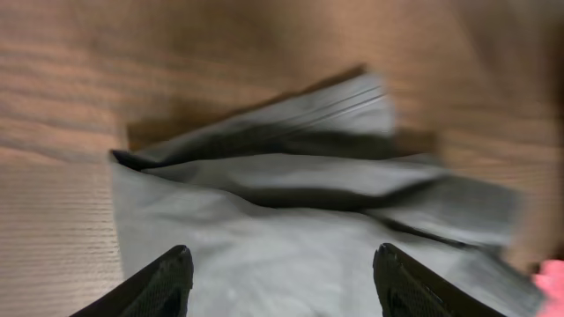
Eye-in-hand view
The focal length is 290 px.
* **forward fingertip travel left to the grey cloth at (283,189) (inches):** 4.1
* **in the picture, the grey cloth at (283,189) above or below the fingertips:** above
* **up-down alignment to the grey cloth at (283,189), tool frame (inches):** down 1.5
